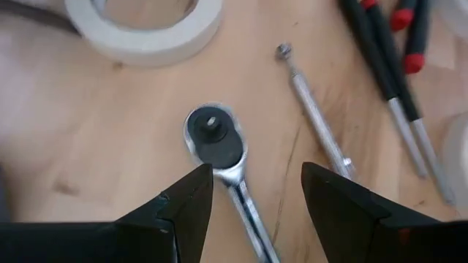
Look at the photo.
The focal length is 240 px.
Query: Which vertical edge of the picture, right or left, is furthest from the thin silver rod at (418, 125)?
A) right
B) left
Result: B) left
Query: If a cursor that belongs on the tape roll at (155, 47) sat on the thin silver rod at (418, 125) instead, which way would it be off, right or left?
A) right
B) left
Result: A) right
Query: Trimming the image upward from its lower edge, which of the thin silver rod at (418, 125) or the tape roll at (155, 47) is the last to be trimmed off?
A) the tape roll
B) the thin silver rod
Result: A) the tape roll
Query: Want the tape roll at (155, 47) farther from the image centre? Push it from which side, right or left?
A) left
B) right
Result: B) right
